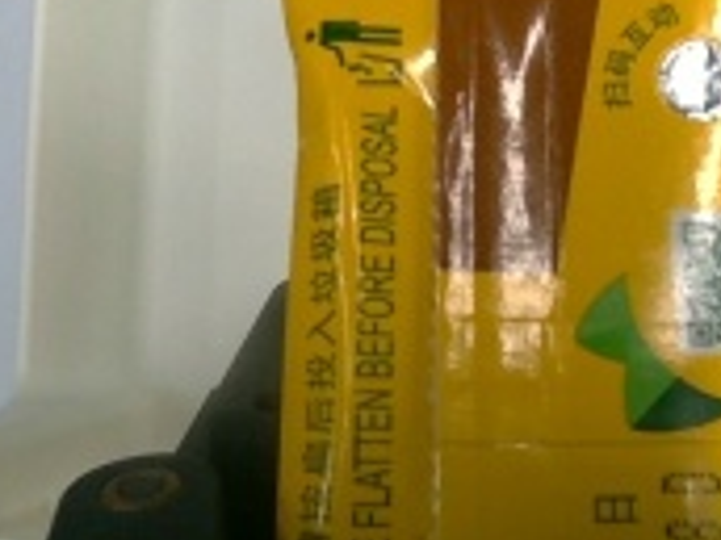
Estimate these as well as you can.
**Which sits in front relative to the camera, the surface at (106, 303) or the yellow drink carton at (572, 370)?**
the yellow drink carton at (572, 370)

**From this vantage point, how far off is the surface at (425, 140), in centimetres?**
7.5 cm

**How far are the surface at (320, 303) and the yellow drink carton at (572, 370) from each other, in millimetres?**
21 mm

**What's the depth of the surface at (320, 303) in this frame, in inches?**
3.0 in

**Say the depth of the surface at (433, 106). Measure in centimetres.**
7.5 cm

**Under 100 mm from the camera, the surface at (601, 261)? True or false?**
true

